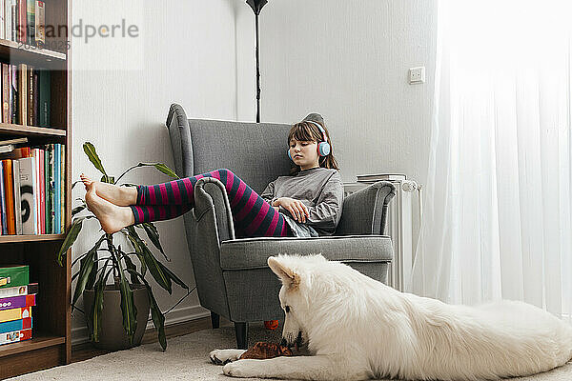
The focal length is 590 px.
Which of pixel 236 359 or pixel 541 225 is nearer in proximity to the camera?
pixel 236 359

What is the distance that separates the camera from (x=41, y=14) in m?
2.18

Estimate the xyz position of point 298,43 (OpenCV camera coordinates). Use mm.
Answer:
(79, -903, 3600)

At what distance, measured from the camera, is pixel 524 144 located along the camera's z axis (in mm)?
2707

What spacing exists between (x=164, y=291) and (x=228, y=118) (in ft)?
3.66

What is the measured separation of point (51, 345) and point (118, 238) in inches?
29.9

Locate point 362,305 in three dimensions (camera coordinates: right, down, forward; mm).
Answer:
(231, 346, 1768)

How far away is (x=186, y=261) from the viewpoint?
3.09 metres

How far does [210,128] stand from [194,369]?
1.24 meters

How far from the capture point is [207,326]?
2.92m

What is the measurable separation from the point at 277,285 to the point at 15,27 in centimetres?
131

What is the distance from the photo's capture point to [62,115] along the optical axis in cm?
216

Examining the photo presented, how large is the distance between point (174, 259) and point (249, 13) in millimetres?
1620

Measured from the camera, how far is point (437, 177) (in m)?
2.98

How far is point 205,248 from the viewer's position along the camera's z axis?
2291mm

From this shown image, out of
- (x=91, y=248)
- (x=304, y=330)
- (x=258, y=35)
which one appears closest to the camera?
(x=304, y=330)

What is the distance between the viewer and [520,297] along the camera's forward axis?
2.68 meters

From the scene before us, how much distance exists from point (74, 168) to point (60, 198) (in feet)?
1.55

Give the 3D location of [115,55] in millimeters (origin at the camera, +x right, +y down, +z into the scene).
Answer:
(-809, -641, 2793)

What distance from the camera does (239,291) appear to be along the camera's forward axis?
213 cm

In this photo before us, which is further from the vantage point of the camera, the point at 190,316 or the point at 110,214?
the point at 190,316

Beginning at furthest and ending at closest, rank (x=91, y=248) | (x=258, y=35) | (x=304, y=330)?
(x=258, y=35)
(x=91, y=248)
(x=304, y=330)
